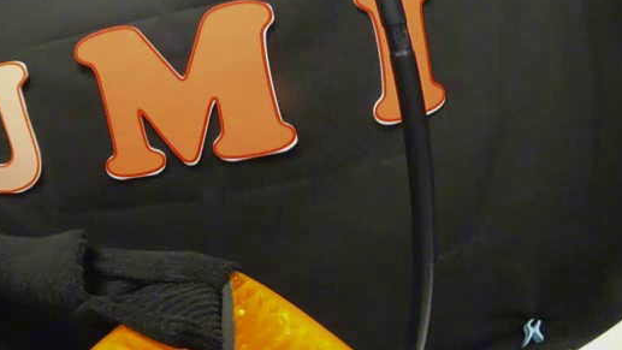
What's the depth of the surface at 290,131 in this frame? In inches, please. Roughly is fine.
Close to 29 inches.
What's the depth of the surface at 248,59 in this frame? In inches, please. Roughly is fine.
Close to 27 inches.
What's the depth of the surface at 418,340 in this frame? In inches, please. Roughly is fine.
Close to 13 inches.
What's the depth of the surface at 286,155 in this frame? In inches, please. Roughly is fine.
Close to 30 inches.
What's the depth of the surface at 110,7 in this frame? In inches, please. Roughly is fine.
Close to 23 inches.
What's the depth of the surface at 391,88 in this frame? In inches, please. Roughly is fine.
Close to 30 inches.
